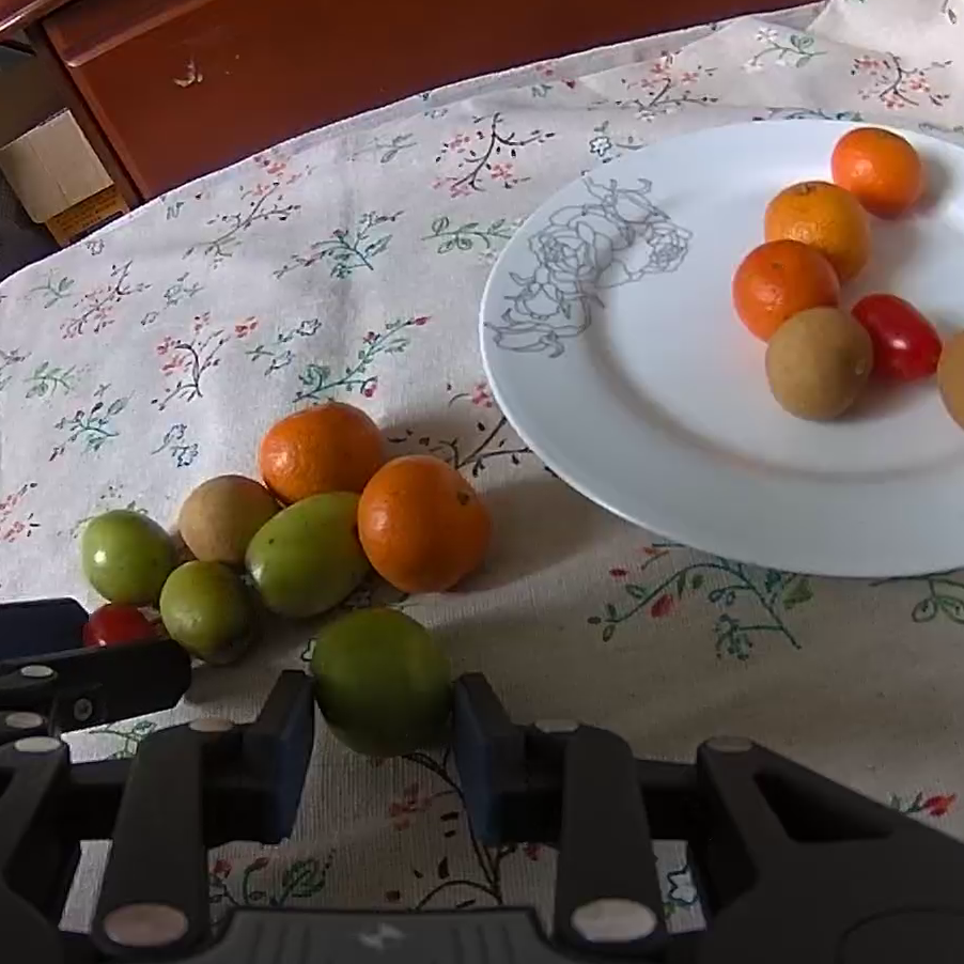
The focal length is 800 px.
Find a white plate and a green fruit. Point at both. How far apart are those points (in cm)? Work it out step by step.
White plate: pixel (623, 366), depth ~ 21.4 cm
Green fruit: pixel (379, 670), depth ~ 14.1 cm
Gap in the image plane ~ 9.7 cm
Depth gap = 21.4 - 14.1 = 7.3 cm
Total distance = sqrt(gap in the image plane**2 + depth gap**2) = sqrt(9.7**2 + 7.3**2) = 12.1 cm
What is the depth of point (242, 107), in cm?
37.4
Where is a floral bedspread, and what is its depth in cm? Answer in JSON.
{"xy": [82, 419], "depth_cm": 31.6}
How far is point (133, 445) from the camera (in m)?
0.287
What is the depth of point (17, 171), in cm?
52.1
